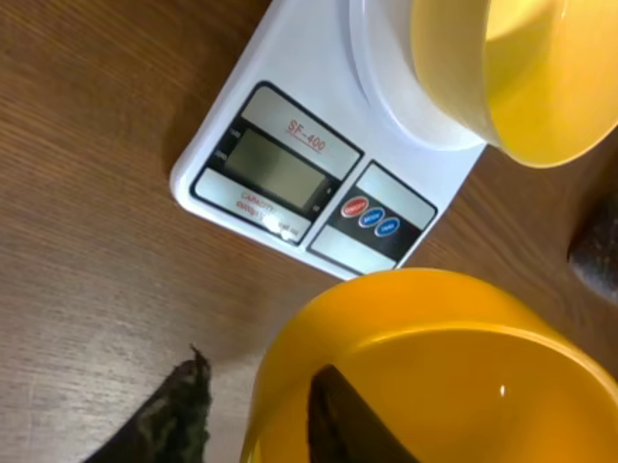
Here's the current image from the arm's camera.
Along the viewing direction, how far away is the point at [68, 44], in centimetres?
Maybe 15.3 centimetres.
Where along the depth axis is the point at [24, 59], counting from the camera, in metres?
I'd say 0.148 metres.
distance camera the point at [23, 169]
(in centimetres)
Roughly 16.0 centimetres from the viewpoint.
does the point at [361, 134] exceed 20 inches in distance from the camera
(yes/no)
No.
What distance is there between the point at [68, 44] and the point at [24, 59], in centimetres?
It's about 1.6 centimetres.
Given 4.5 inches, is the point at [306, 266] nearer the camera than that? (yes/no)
No.
